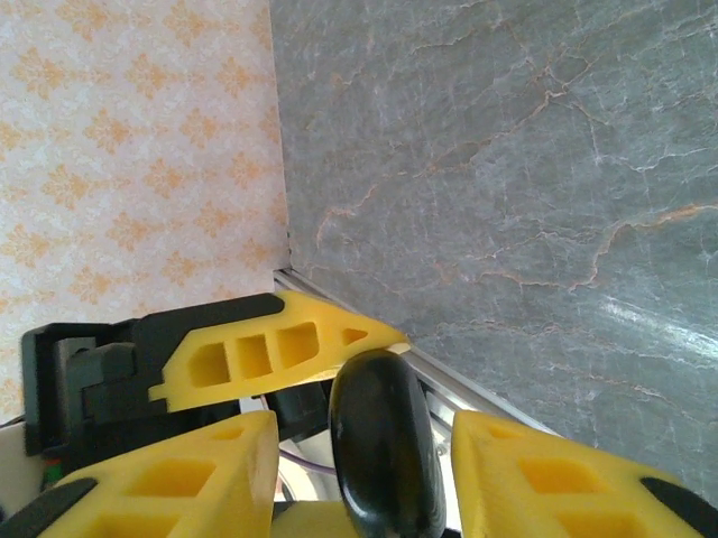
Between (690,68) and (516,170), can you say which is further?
(516,170)

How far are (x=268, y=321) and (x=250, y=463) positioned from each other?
4.7 cm

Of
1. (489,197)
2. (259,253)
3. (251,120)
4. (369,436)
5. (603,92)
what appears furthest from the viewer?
(259,253)

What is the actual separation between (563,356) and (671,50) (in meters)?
0.197

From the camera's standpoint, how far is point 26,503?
11.1cm

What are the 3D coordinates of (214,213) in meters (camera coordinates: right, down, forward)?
(-0.241, -0.084, 0.708)

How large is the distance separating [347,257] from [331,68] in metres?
0.219

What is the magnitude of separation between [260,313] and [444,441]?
1.292ft

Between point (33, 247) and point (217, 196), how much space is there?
0.256 meters

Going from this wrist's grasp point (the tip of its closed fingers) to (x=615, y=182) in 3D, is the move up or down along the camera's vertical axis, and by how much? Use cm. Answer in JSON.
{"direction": "up", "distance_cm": 8.4}

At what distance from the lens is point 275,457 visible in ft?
0.297

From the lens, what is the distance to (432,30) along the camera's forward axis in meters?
0.352

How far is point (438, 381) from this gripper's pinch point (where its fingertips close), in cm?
36.7

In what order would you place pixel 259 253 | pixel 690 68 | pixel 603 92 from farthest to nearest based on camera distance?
pixel 259 253, pixel 603 92, pixel 690 68

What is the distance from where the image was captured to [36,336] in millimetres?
119

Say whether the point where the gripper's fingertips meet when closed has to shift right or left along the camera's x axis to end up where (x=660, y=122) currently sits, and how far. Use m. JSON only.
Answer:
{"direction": "right", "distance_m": 0.157}

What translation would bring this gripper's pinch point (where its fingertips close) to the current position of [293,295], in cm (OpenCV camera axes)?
(-1.9, -2.7, 2.4)

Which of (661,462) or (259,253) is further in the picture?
(259,253)

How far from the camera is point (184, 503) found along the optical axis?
58 mm

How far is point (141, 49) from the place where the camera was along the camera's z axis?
59.8 cm

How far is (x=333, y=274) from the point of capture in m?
0.590

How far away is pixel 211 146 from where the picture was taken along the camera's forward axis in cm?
67.9

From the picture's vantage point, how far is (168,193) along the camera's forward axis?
0.662m

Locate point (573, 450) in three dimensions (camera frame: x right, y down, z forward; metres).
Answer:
(0.035, 0.030, 0.071)

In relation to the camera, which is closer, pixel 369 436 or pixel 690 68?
pixel 369 436

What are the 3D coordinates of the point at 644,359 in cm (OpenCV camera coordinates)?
(17.0, 5.7, 26.2)

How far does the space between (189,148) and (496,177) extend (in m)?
0.507
